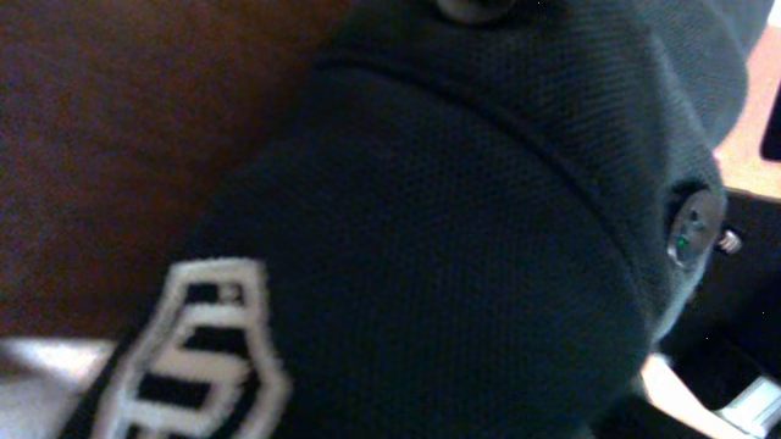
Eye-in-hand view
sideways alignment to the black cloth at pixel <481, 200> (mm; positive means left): -15
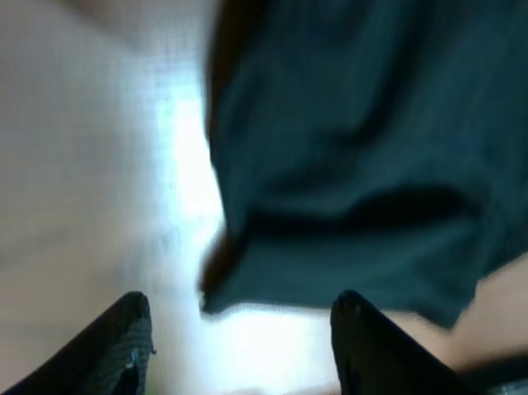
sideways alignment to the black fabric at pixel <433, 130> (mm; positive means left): -84
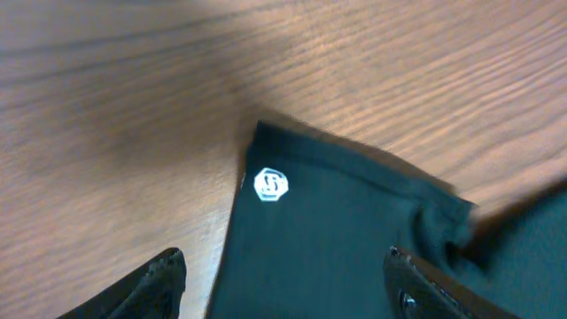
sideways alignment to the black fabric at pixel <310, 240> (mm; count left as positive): -16
